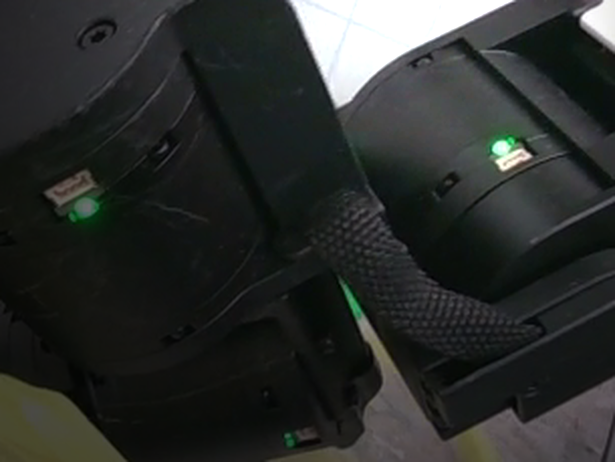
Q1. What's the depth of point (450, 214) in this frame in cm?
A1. 16.5

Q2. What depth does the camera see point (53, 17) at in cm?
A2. 11.5

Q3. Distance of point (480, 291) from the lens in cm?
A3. 15.8

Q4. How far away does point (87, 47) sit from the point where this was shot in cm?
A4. 10.7

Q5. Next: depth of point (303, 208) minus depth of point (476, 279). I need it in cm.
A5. -2.2

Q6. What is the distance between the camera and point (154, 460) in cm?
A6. 16.5

